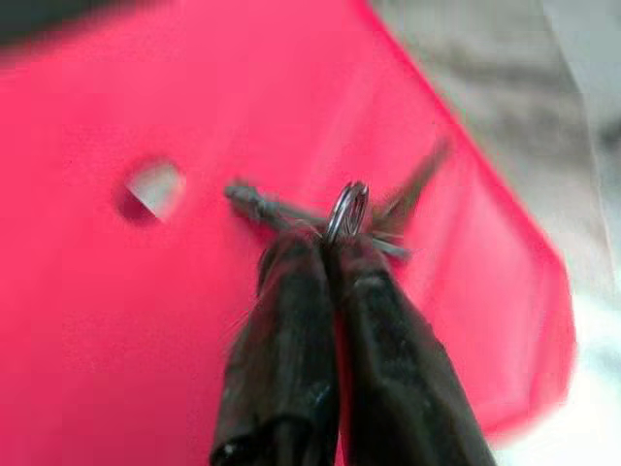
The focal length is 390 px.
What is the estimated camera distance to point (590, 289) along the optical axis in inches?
20.81

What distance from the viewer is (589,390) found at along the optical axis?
1.578ft

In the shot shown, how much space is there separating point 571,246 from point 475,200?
19.90 inches

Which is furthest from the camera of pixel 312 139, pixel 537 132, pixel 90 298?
pixel 537 132

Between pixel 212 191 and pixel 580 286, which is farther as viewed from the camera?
pixel 580 286

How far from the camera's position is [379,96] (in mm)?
161

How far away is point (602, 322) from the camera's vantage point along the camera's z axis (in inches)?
20.08

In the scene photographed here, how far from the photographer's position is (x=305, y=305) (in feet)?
0.200

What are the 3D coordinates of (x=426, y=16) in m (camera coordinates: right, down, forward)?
(0.255, -0.446, 0.834)

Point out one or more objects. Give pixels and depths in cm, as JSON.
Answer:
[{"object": "keys", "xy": [344, 215], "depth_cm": 10.3}]

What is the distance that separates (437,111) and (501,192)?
0.043 meters

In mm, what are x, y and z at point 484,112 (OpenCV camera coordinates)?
(311, -198, 681)

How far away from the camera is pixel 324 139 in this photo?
0.148 meters

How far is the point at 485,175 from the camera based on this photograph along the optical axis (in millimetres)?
161

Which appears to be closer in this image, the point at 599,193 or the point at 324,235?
the point at 324,235

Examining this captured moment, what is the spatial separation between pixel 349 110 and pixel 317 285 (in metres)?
0.106

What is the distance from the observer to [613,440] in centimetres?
45.8

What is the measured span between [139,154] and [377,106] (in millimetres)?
95
